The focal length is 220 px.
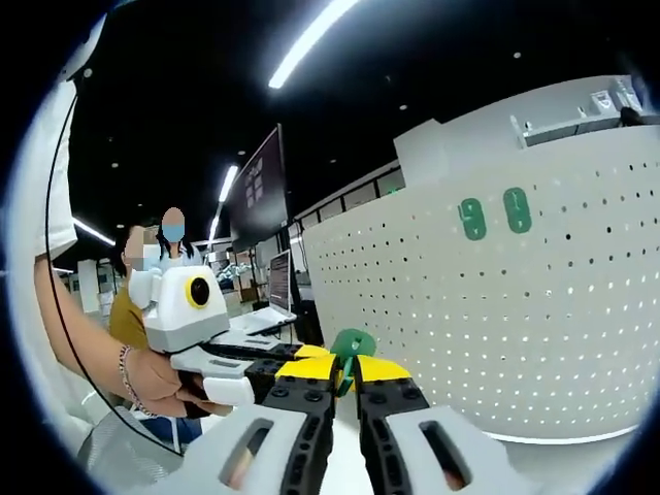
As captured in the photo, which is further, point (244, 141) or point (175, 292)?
point (244, 141)

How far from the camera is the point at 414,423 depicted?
0.155 feet

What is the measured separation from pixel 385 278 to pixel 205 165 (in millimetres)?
3341

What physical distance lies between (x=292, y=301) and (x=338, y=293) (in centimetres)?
51.2

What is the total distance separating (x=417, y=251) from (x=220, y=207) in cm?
471.3

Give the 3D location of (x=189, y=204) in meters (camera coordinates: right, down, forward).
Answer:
(-3.075, -0.977, 3.532)

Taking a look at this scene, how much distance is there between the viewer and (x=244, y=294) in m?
4.490

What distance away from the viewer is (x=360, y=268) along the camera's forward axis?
35.5 cm

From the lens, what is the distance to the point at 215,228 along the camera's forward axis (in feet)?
15.904

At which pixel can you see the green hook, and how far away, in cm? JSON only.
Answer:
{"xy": [353, 342], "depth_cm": 12.0}

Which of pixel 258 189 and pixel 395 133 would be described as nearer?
pixel 258 189

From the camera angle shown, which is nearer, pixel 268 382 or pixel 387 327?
pixel 268 382

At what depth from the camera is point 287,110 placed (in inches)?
81.23

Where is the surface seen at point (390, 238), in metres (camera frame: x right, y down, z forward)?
(0.067, -0.020, 0.297)

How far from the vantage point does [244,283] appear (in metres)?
4.480

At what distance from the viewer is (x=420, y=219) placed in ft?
0.835

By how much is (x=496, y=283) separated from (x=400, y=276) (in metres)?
0.134

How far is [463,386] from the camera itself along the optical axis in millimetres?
221
